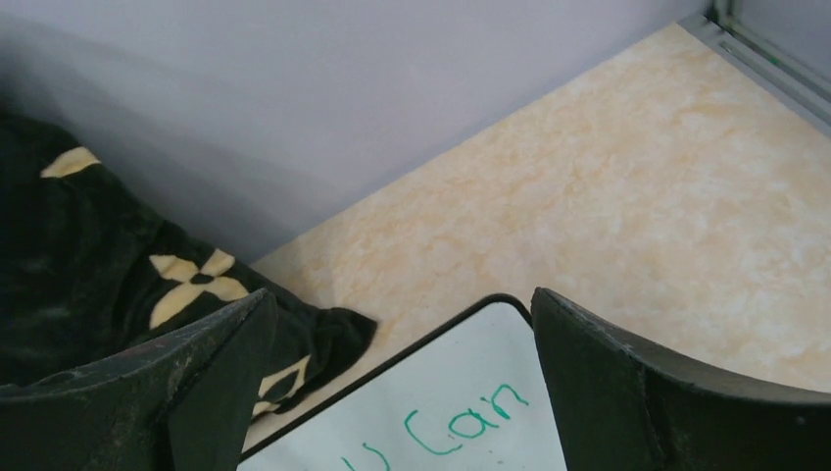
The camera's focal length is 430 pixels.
Input: How far should I advance the hand so its fingertips are level with the partly written word? Reply in plain English.
Output: Estimated 2.5 cm.
Input: Relative to where the hand is now, is the partly written word left or right? Reply in plain English.
Output: That's right.
